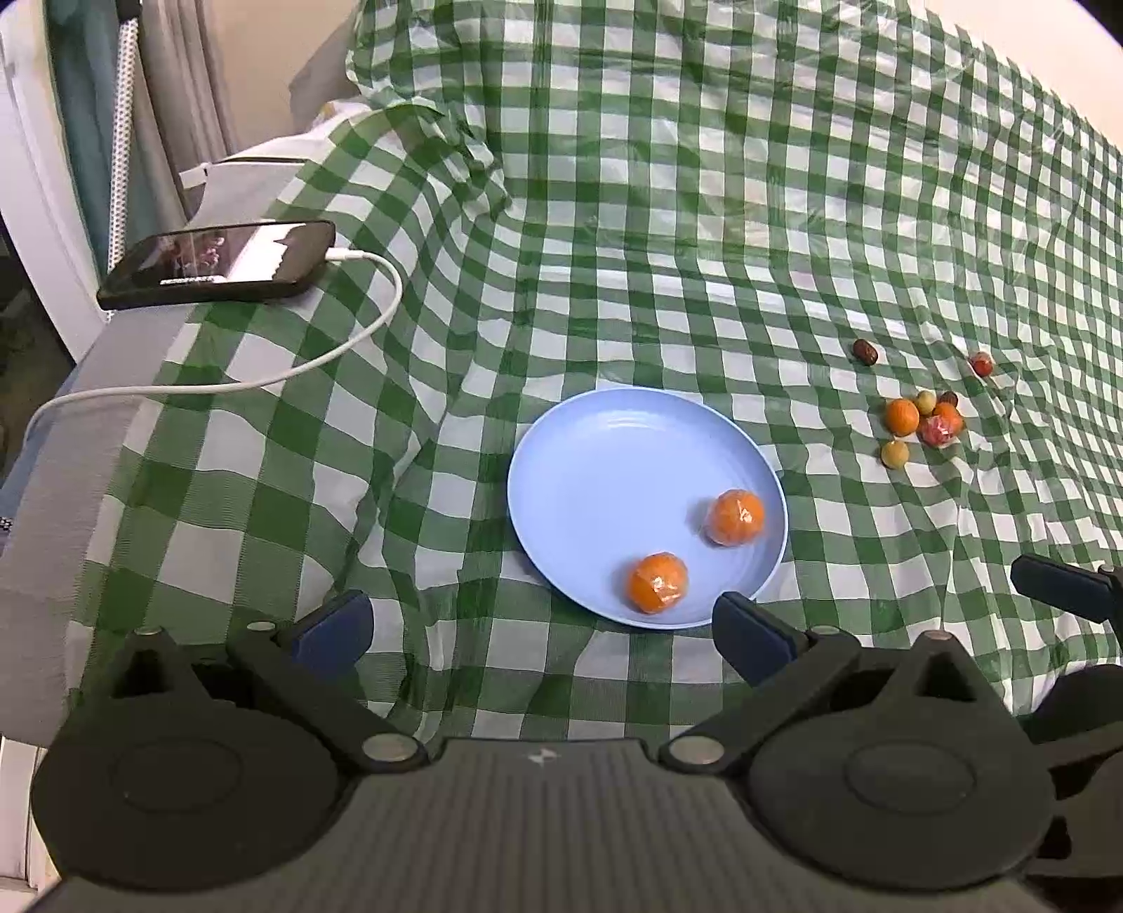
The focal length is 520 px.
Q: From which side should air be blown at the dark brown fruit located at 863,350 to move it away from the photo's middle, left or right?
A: left
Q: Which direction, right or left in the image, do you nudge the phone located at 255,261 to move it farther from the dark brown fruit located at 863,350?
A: left
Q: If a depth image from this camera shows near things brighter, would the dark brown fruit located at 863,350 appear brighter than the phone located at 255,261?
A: no
